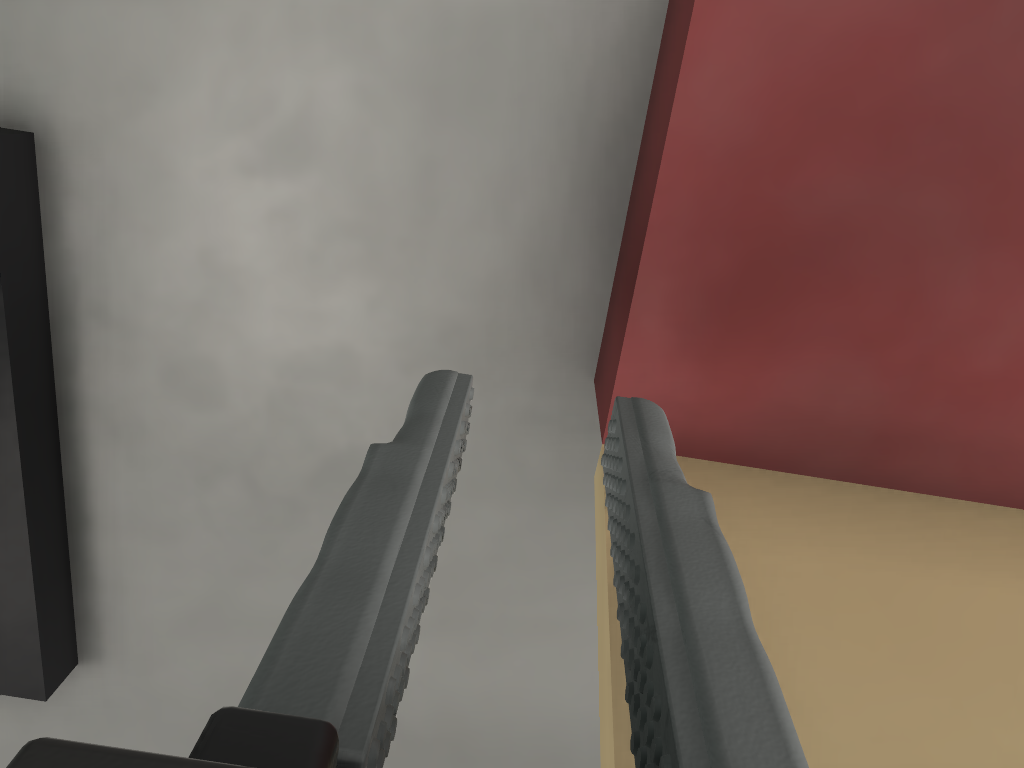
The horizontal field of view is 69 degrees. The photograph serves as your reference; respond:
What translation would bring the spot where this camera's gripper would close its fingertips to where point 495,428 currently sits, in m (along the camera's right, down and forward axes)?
(-0.012, 0.009, 0.105)

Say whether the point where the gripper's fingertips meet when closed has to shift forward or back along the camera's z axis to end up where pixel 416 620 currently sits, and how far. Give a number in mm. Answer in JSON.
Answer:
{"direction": "back", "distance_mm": 68}

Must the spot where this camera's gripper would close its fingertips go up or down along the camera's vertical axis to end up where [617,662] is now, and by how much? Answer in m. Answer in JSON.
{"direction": "down", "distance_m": 0.048}

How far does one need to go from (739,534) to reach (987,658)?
0.06 m

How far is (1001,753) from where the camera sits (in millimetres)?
145

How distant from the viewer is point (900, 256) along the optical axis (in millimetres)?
192

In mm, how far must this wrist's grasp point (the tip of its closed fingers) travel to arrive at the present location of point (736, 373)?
68

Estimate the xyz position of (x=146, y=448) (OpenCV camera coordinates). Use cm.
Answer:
(-13.9, 2.4, 28.4)

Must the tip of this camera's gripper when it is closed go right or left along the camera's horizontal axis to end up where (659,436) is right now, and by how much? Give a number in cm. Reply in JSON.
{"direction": "right", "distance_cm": 2.3}

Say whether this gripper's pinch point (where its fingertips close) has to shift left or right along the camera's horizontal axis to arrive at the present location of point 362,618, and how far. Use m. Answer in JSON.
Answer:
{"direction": "left", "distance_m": 0.024}

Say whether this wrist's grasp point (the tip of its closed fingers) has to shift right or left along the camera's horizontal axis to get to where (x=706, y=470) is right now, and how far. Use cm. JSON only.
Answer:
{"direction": "right", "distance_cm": 4.9}

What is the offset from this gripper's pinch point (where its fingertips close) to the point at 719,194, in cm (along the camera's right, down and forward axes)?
(4.6, -5.6, 2.1)

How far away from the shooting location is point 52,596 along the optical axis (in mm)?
296

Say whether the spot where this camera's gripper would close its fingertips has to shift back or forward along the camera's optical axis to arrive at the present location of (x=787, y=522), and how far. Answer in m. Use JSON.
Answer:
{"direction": "forward", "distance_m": 0.028}

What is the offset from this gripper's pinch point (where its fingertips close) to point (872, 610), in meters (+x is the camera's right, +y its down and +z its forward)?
(0.077, 0.045, 0.005)

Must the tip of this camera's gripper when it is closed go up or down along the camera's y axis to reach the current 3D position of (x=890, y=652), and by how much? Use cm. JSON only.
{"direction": "down", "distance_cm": 5.1}

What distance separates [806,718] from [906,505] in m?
0.09

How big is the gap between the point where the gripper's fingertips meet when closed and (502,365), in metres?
0.10

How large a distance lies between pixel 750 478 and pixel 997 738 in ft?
0.27

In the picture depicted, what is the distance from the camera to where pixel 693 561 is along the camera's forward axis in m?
0.11
